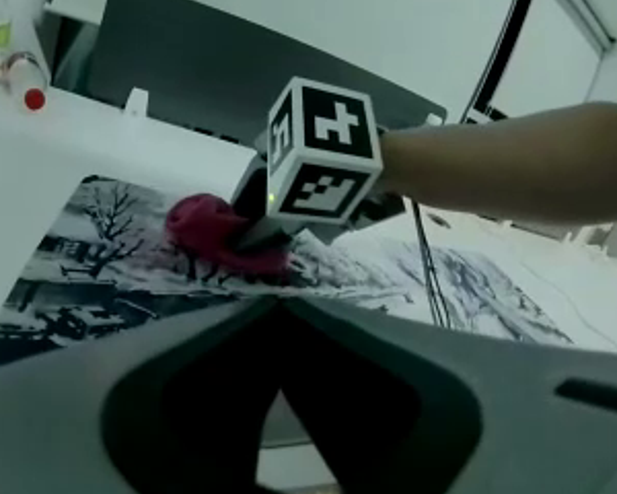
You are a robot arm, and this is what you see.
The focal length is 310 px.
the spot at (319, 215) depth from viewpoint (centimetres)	23.5
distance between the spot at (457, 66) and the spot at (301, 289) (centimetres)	91.0
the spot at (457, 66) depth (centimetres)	83.7
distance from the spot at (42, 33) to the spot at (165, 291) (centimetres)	86.6
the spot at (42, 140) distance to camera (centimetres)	32.5
